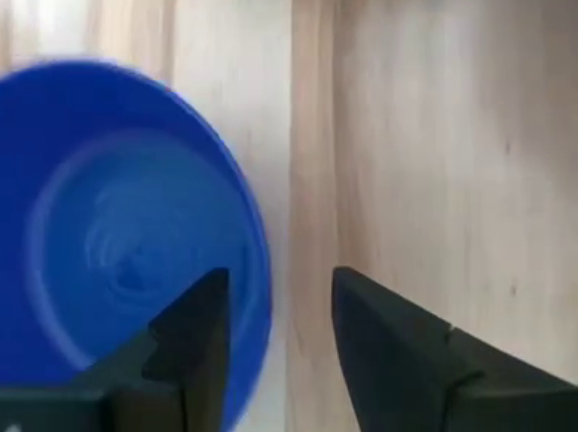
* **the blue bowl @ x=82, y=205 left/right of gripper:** left
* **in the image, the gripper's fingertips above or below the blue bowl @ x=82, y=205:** below
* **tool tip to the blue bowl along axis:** 0.069 metres
